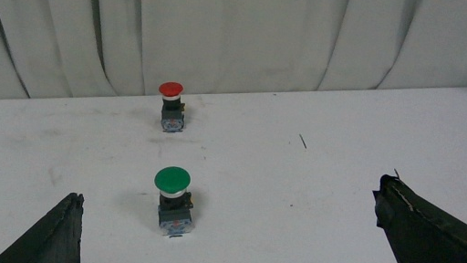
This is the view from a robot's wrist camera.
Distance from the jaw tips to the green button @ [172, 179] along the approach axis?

21.8cm

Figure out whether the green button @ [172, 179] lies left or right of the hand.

Left

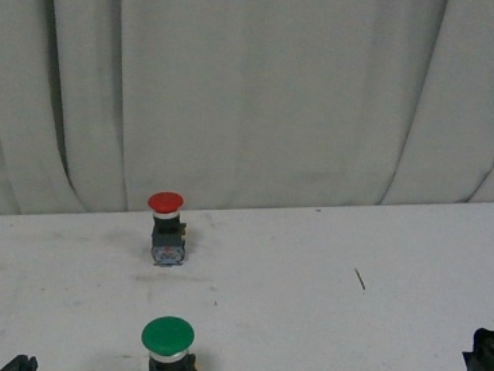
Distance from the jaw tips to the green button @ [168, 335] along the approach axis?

21.8cm

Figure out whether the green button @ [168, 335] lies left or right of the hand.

Left

